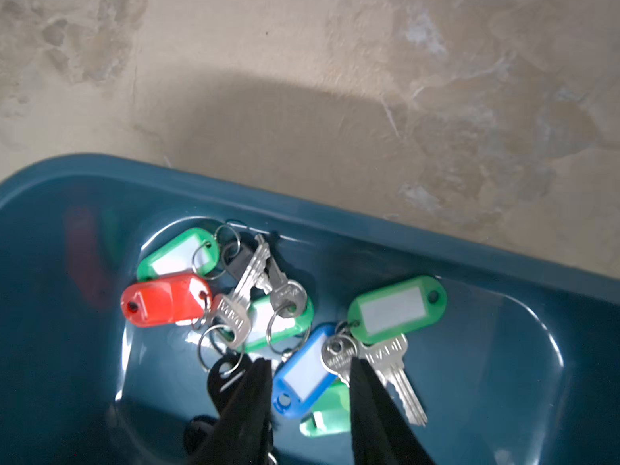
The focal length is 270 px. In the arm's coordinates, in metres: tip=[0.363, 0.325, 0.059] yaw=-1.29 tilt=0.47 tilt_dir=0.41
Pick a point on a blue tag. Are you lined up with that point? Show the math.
Blue tag: pixel (301, 381)
Where the gripper would land: (317, 332)
Offset right in the picture ≈ -0.008 m
Offset up in the picture ≈ -0.023 m
Picture right, in the arm's axes = (cos(yaw), sin(yaw)) = (cos(-1.29), sin(-1.29)) = (0.277, -0.961)
Picture up, in the arm's axes = (-sin(yaw), cos(yaw)) = (0.961, 0.277)
Move = offset right × picture right + offset up × picture up = -0.008 × (0.277, -0.961) + (-0.023) × (0.961, 0.277) = (-0.024, 0.001) m
Goal = tip + move = (0.363, 0.325) + (-0.024, 0.001) = (0.339, 0.326) m
Length of the move = √((-0.024)² + 0.001²) = 0.024 m
Lined up (within 0.02 m)? 0.024 ≥ 0.02, so no
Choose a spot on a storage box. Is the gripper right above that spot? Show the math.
Storage box: pixel (221, 187)
Where the gripper would land: (317, 332)
Offset right in the picture ≈ -0.023 m
Offset up in the picture ≈ 0.060 m
Picture right, in the arm's axes = (cos(yaw), sin(yaw)) = (cos(-1.29), sin(-1.29)) = (0.277, -0.961)
Picture up, in the arm's axes = (-sin(yaw), cos(yaw)) = (0.961, 0.277)
Move = offset right × picture right + offset up × picture up = -0.023 × (0.277, -0.961) + 0.060 × (0.961, 0.277) = (0.051, 0.039) m
Goal = tip + move = (0.363, 0.325) + (0.051, 0.039) = (0.414, 0.364) m
Length of the move = √(0.051² + 0.039²) = 0.064 m
Lined up (within 0.02 m)? 0.064 ≥ 0.02, so no
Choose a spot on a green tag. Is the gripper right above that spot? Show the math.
Green tag: pixel (397, 308)
Where the gripper would land: (317, 332)
Offset right in the picture ≈ 0.038 m
Offset up in the picture ≈ 0.014 m
Picture right, in the arm's axes = (cos(yaw), sin(yaw)) = (cos(-1.29), sin(-1.29)) = (0.277, -0.961)
Picture up, in the arm's axes = (-sin(yaw), cos(yaw)) = (0.961, 0.277)
Move = offset right × picture right + offset up × picture up = 0.038 × (0.277, -0.961) + 0.014 × (0.961, 0.277) = (0.024, -0.033) m
Goal = tip + move = (0.363, 0.325) + (0.024, -0.033) = (0.387, 0.292) m
Length of the move = √(0.024² + (-0.033)²) = 0.041 m
Lined up (within 0.02 m)? 0.041 ≥ 0.02, so no
